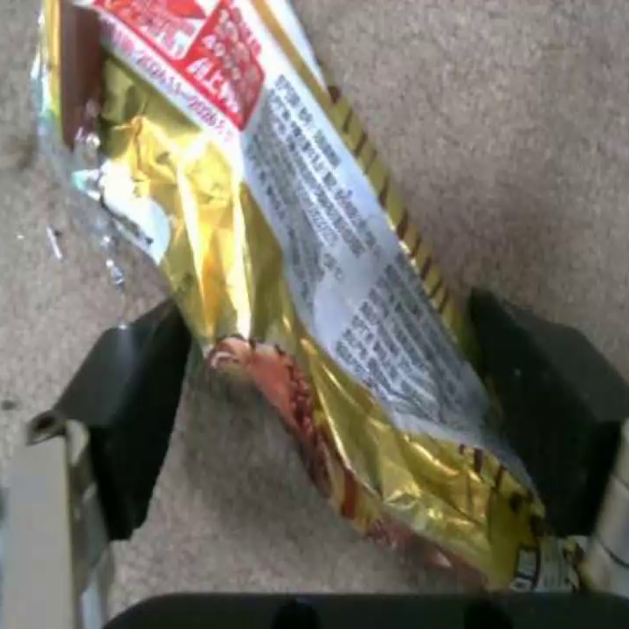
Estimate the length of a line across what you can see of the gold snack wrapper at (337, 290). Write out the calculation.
Physical size ≈ 5.5 cm
Endpoints: (213, 365), (421, 240)
Apparent size = sqrt((421 - 213)^2 + (365 - 240)^2) = 243 px
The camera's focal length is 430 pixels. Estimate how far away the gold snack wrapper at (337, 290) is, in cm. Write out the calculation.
Depth = focal length * physical size / apparent size = 430 * 5.5 / 243 = 9.7 cm
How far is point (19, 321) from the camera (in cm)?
11.9
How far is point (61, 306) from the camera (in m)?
0.120
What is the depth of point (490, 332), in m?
0.112
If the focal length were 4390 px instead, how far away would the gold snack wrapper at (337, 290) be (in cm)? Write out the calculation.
Depth = focal length * physical size / apparent size = 4390 * 5.5 / 243 = 99.4 cm
